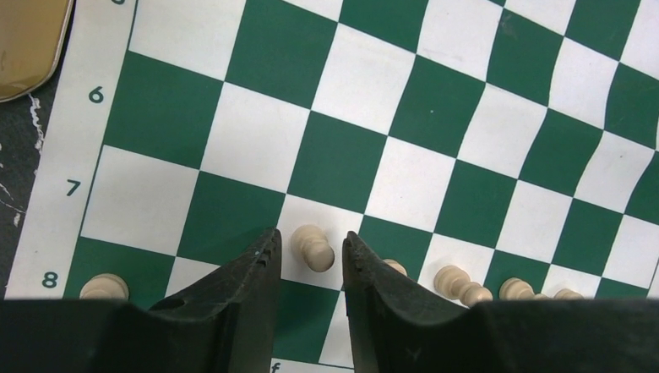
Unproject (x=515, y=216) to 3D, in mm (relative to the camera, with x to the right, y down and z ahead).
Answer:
(94, 15, 187)

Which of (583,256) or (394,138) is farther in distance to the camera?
(583,256)

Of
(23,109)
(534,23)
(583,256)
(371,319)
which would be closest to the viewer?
(371,319)

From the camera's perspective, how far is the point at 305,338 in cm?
16.6

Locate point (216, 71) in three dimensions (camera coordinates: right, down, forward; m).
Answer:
(-0.045, -0.046, 0.144)

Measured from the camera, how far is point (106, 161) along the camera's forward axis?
0.137 m

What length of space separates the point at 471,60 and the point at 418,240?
0.087 meters

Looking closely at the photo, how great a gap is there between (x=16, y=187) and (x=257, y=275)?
10.7 cm

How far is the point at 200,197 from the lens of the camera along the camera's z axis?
0.148 metres

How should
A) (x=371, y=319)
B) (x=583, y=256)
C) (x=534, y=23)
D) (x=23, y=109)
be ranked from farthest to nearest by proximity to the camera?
(x=583, y=256) → (x=534, y=23) → (x=23, y=109) → (x=371, y=319)

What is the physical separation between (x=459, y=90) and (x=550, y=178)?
0.229 feet

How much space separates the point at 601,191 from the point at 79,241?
0.829ft

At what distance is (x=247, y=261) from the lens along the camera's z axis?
0.344 feet

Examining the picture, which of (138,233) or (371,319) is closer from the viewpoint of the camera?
(371,319)

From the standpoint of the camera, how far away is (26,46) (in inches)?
4.42

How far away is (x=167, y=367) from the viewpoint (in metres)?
0.046

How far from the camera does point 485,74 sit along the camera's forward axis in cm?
17.4

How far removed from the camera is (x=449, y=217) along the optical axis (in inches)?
6.99

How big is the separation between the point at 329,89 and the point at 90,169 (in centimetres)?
10.0

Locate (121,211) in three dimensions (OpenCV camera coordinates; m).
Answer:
(-0.082, 0.010, 0.140)

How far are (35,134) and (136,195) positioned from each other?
0.041m

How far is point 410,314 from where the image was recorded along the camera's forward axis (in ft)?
0.219
